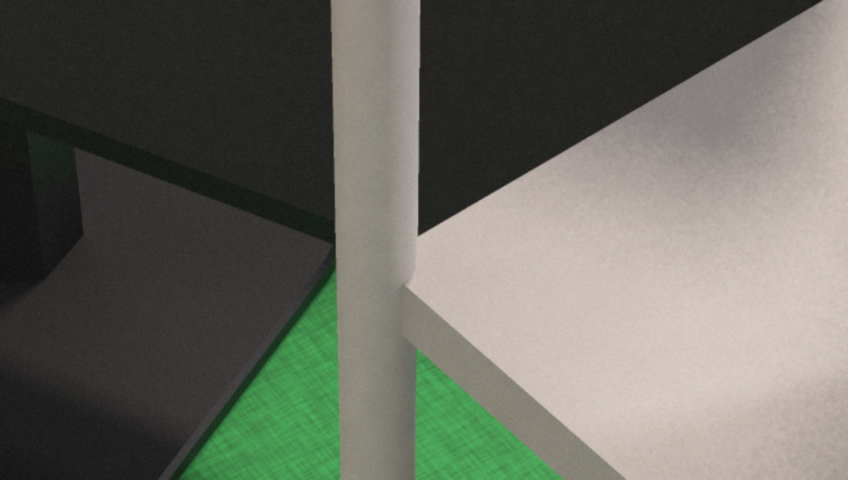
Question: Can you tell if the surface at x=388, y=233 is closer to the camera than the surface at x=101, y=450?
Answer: yes

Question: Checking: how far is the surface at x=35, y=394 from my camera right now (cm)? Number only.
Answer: 92.5

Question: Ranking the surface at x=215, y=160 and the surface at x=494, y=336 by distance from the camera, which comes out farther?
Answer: surface at x=215, y=160

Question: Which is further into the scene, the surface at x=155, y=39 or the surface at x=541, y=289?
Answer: surface at x=155, y=39

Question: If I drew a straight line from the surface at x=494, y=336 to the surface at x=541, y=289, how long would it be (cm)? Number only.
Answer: 1.7

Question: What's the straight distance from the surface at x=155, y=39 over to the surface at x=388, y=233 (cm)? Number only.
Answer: 27.5

